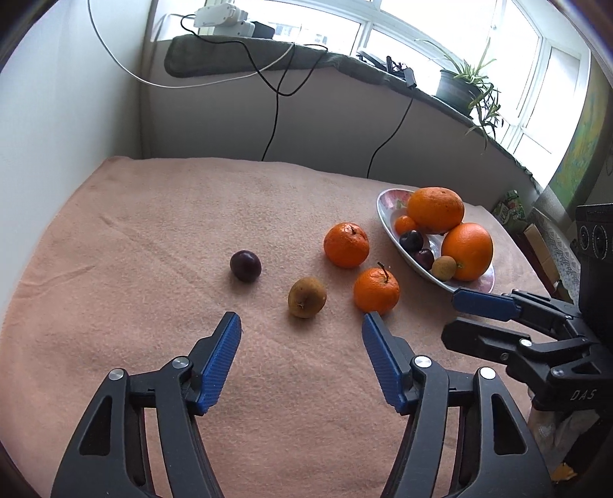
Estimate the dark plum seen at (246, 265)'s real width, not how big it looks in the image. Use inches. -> about 1.0 inches
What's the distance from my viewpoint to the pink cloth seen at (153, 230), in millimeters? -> about 185 millimeters
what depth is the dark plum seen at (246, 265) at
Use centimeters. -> about 16.9 centimeters
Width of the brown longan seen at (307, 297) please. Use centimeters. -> about 2.6 centimeters
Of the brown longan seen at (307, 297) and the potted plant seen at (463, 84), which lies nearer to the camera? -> the brown longan
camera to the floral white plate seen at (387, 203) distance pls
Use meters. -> about 0.266 meters
